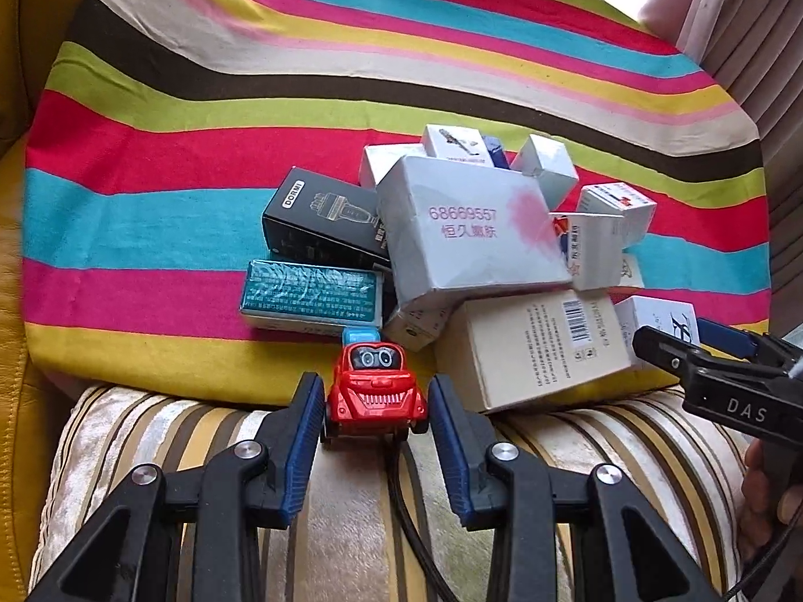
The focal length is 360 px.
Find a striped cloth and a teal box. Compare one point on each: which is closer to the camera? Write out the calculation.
Striped cloth: pixel (223, 56), depth: about 27.9 cm
Teal box: pixel (291, 296), depth: about 16.9 cm
Depths: 16.9 < 27.9
Closer to the camera: teal box
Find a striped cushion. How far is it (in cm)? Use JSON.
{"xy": [142, 422], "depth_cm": 13.5}
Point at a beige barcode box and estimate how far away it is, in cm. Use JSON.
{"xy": [517, 349], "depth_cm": 14.9}
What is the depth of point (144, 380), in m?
0.166
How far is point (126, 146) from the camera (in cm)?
22.3
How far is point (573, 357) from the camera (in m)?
0.152
